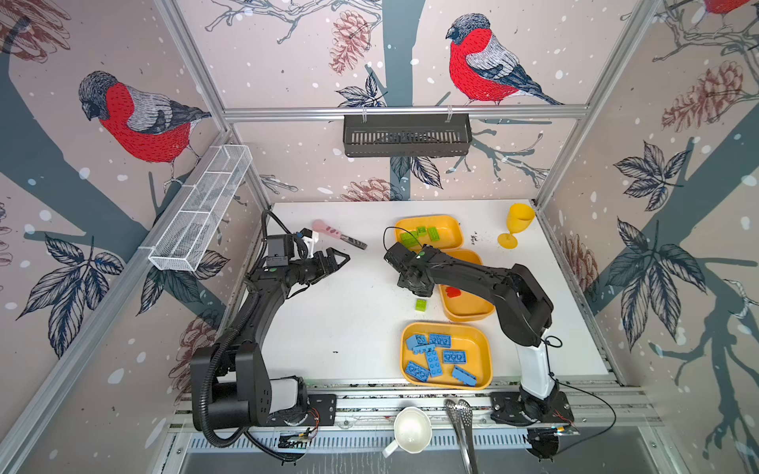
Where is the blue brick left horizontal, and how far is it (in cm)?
(414, 369), 79.0 cm
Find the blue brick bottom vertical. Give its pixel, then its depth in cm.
(421, 349), 82.3 cm
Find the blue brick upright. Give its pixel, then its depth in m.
(435, 368), 0.799 m
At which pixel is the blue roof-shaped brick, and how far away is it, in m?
(413, 341), 0.831 m
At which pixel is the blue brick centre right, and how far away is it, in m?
(451, 356), 0.813 m
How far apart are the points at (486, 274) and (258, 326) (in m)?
0.430
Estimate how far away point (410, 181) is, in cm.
122.9
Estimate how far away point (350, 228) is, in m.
1.154
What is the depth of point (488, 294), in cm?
55.3
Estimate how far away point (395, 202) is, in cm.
128.1
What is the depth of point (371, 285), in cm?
99.4
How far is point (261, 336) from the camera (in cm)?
49.5
